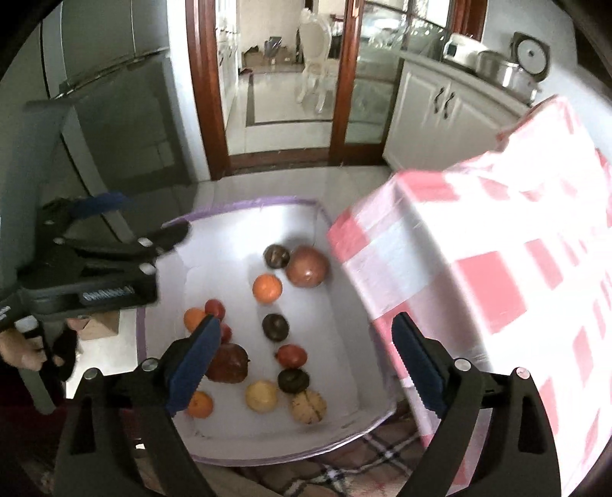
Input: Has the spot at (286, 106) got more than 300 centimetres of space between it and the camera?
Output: no
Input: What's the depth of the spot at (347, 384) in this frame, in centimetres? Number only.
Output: 30.3
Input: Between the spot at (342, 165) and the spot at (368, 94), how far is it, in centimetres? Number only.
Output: 52.7
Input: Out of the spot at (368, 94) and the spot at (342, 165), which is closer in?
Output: spot at (368, 94)
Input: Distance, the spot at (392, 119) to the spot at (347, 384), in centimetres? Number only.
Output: 139.8
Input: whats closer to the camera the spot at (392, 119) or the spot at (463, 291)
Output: spot at (463, 291)
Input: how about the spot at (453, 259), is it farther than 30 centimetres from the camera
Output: no
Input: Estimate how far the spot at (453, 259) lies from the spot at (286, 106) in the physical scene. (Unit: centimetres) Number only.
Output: 263.5
